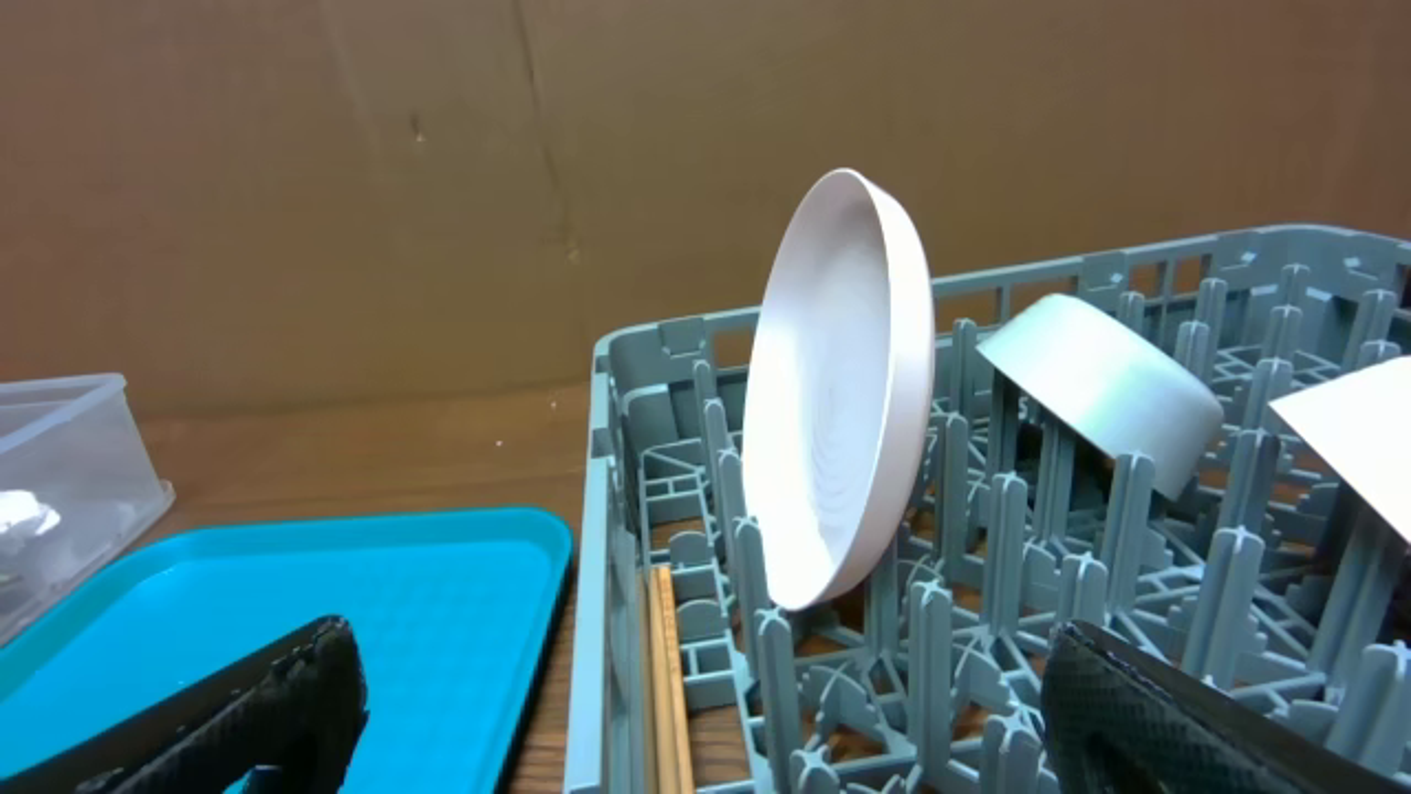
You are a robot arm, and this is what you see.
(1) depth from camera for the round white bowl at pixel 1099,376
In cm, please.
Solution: ~31.0 centimeters
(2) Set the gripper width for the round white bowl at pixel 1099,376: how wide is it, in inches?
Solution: ~1.9 inches
